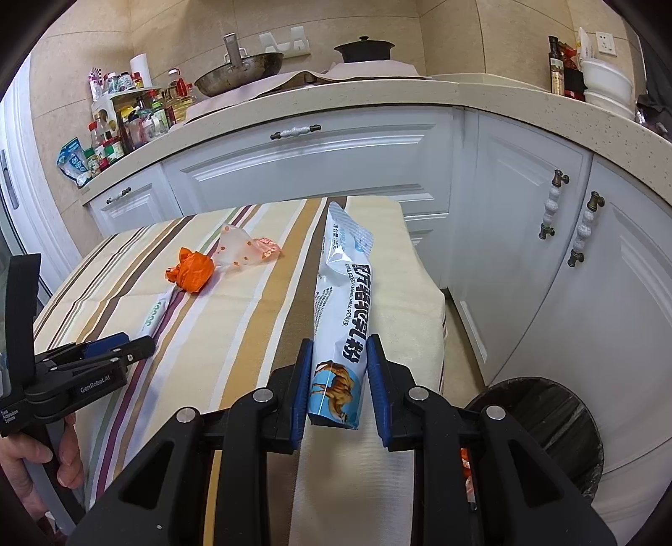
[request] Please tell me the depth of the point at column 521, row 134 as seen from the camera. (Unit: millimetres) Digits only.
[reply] 315
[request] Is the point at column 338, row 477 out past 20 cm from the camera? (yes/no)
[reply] No.
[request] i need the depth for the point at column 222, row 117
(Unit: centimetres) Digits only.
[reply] 46
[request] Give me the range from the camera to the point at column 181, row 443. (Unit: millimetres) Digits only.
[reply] 51
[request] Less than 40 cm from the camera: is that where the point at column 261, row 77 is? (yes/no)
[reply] No.
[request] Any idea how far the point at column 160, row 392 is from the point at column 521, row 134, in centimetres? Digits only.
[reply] 60
